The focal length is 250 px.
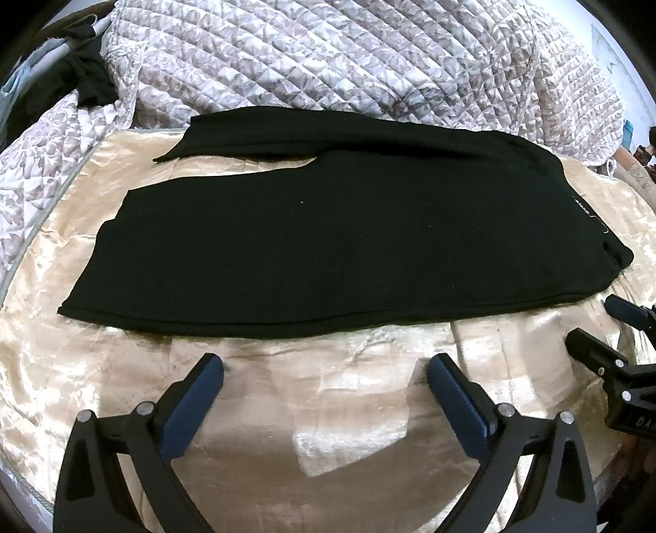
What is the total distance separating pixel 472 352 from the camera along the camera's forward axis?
10.6 cm

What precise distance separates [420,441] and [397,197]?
16.4 cm

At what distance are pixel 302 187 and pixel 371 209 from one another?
61 mm

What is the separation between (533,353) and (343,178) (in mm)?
189

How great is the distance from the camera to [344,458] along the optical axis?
0.269ft

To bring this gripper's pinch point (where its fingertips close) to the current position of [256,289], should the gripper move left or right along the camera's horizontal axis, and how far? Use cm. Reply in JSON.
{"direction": "left", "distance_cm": 3.5}

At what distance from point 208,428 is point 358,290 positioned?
97mm

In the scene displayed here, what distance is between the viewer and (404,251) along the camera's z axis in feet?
0.460

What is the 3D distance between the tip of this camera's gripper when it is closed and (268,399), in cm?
4.3

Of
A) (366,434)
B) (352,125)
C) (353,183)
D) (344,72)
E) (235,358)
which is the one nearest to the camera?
(366,434)

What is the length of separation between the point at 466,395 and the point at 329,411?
55 millimetres

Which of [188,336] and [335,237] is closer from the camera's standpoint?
[188,336]

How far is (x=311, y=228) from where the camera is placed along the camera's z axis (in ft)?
0.517

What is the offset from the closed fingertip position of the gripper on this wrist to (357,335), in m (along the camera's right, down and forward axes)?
(0.016, -0.009, -0.013)

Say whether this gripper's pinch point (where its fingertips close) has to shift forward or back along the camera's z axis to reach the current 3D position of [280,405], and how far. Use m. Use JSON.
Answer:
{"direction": "back", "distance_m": 0.034}

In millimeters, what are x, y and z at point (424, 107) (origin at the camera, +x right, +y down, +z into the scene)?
(172, -300, 333)

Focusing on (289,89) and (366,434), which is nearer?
(366,434)

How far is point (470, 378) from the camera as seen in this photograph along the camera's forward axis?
0.323 feet

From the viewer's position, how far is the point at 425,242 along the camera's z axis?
0.145 metres

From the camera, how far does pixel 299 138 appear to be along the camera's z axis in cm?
23.2

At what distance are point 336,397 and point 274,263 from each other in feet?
0.258

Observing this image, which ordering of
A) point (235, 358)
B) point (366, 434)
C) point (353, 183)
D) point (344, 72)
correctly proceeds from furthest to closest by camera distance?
point (344, 72), point (353, 183), point (235, 358), point (366, 434)

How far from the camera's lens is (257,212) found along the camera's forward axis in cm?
17.0

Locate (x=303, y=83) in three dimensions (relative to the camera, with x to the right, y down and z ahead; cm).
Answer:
(-3.3, -30.6, 30.1)

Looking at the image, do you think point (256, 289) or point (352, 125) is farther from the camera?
point (352, 125)

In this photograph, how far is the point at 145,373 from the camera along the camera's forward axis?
0.101m

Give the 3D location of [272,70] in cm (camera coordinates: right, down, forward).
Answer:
(-8.1, -32.5, 28.1)
